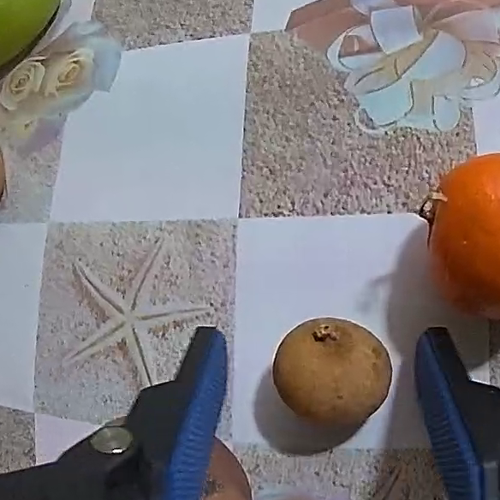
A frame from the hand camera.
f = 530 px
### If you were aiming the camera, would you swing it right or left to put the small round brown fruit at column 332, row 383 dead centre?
right

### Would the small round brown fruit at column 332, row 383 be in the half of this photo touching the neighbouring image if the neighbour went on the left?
no

